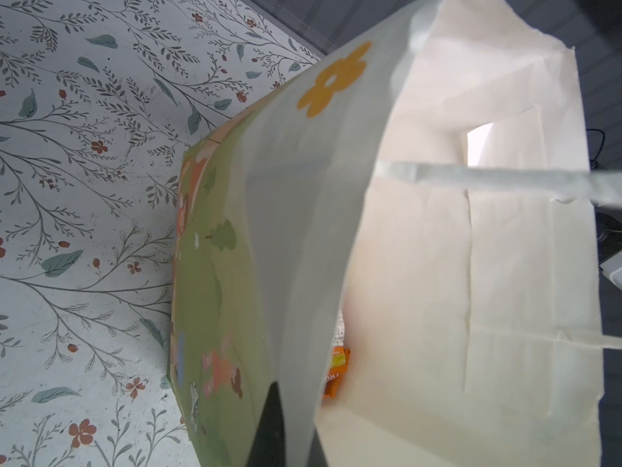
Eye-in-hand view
nearest to cam (the surface at x=190, y=60|the surface at x=162, y=252) - the surface at x=162, y=252
farther target (the surface at x=91, y=395, the surface at x=154, y=73) - the surface at x=154, y=73
the surface at x=2, y=461 vs the surface at x=560, y=65 nearer - the surface at x=560, y=65
the surface at x=30, y=84 camera depth - 270 mm
